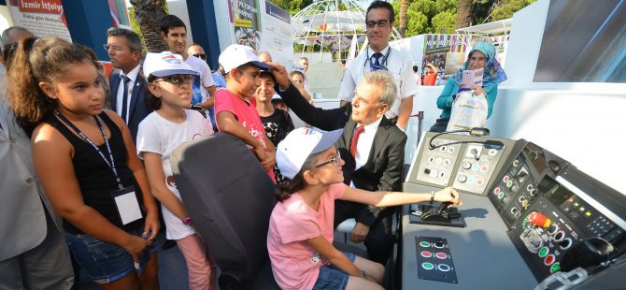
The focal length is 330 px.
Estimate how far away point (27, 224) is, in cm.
113.5
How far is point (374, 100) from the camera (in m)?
1.446
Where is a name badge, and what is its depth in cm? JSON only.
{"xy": [127, 205], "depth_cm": 118.5}
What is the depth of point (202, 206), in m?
0.995
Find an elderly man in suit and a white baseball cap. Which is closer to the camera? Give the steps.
Elderly man in suit: pixel (362, 152), depth ≈ 155.2 cm
White baseball cap: pixel (303, 148), depth ≈ 110.6 cm
Compare the depths: 110.6 < 155.2
Answer: white baseball cap
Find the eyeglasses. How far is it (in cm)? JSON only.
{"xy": [177, 79], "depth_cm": 134.6}
